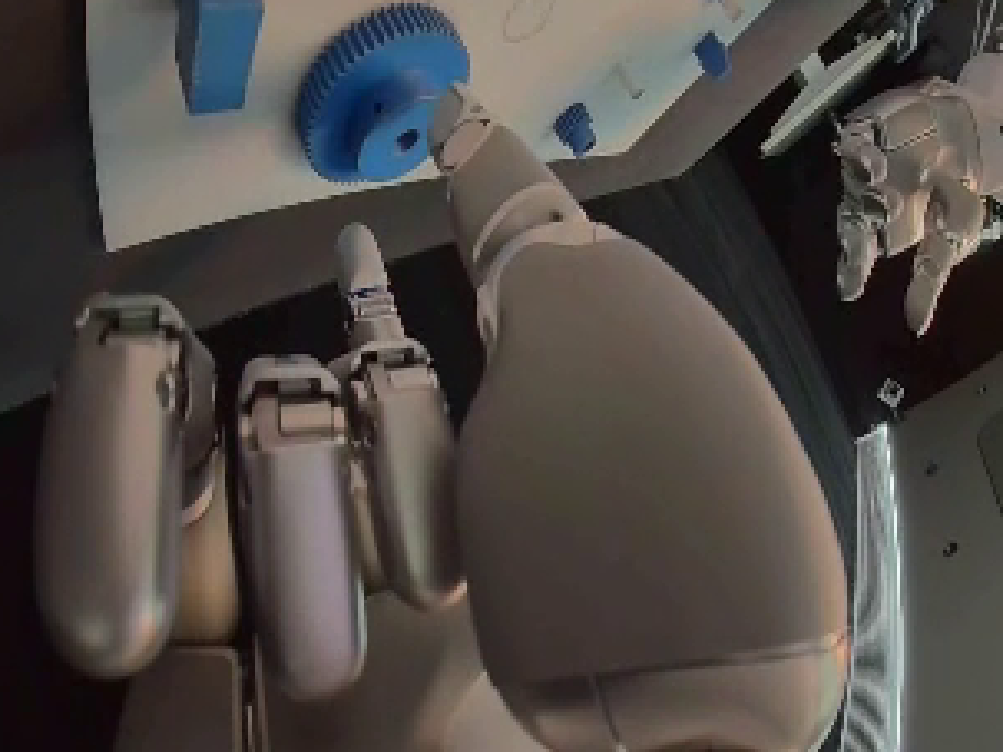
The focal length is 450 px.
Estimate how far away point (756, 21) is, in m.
0.29
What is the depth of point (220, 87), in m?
0.07
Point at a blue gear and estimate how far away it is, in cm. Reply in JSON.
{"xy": [369, 101], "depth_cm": 12.2}
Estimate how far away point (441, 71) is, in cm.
13.3
